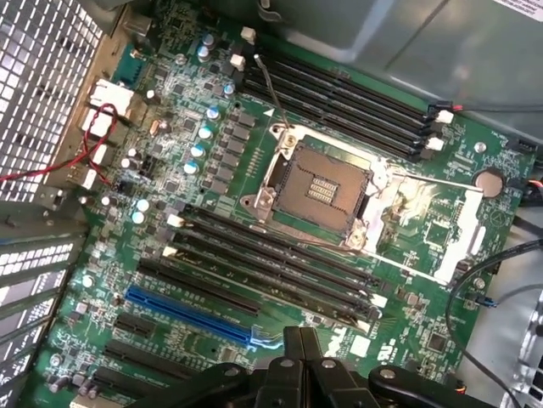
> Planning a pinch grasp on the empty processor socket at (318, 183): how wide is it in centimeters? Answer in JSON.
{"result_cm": 6.0}
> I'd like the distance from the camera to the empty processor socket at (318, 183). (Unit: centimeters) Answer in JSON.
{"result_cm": 24.1}
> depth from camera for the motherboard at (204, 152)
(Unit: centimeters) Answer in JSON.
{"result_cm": 23.6}
